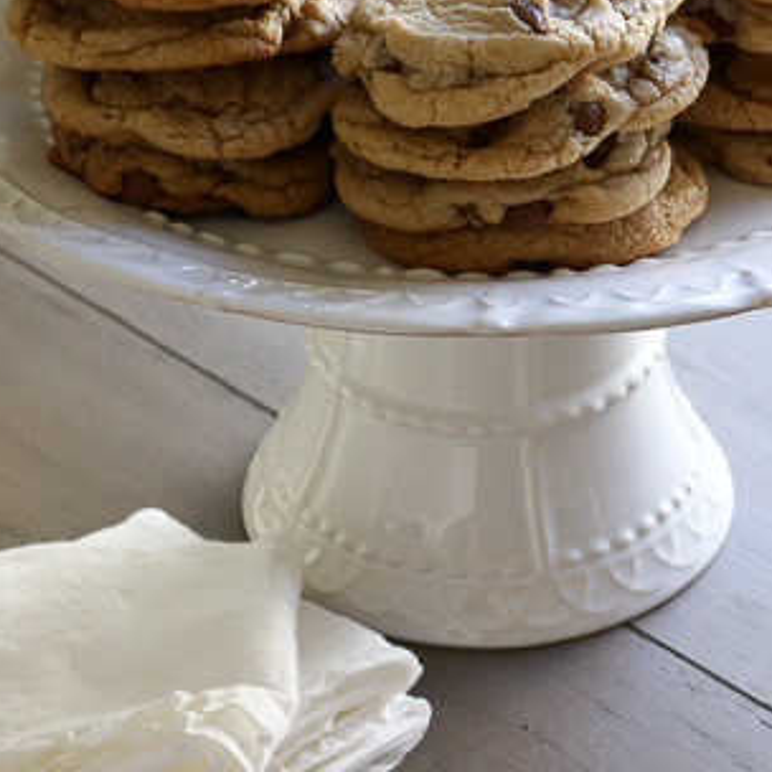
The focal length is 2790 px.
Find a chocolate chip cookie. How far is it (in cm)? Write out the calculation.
Pixel: (554, 239)
Edge pixels: (379, 252), (702, 212)
Apparent size = sqrt((702 - 379)^2 + (252 - 212)^2) = 325 px
Real size ≈ 7.6 cm
Distance from the camera = focal length * real size / apparent size = 2790 * 7.6 / 325 = 65.2 cm
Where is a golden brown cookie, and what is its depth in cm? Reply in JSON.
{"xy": [509, 19], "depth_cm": 63.4}
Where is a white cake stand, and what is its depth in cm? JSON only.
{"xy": [509, 366], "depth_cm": 71.9}
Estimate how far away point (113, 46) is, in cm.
66.6
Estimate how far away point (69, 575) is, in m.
0.708
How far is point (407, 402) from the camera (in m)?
0.727
